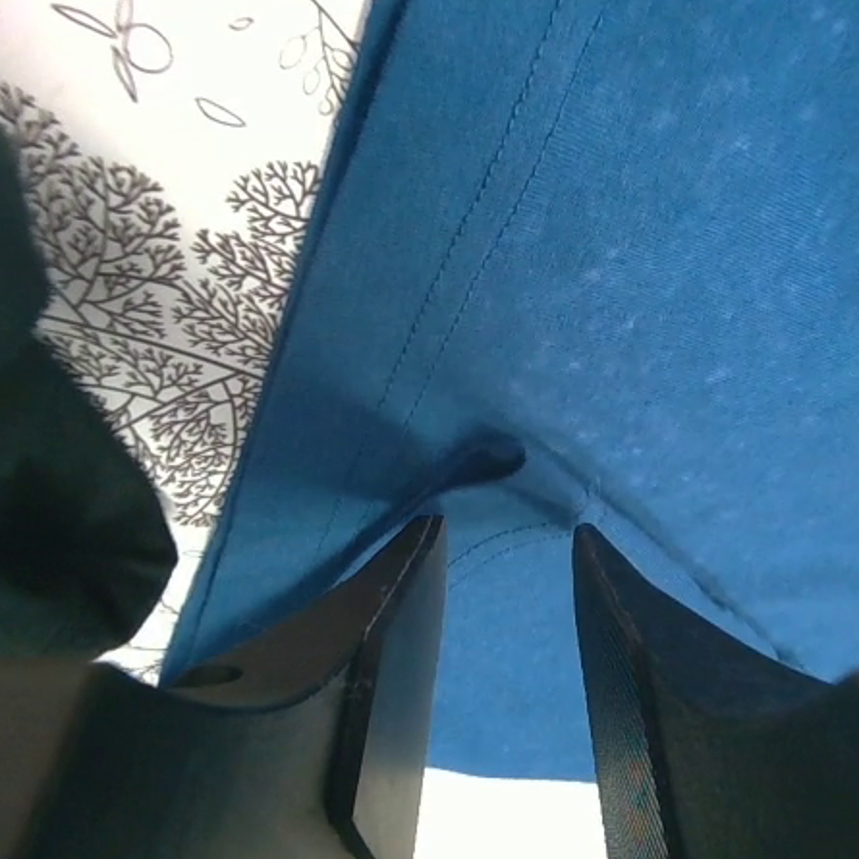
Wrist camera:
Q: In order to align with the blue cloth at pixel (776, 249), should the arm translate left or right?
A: right
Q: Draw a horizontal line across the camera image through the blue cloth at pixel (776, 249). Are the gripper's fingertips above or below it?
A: below
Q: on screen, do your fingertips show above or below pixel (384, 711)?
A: above
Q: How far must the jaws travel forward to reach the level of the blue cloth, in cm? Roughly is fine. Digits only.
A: 3
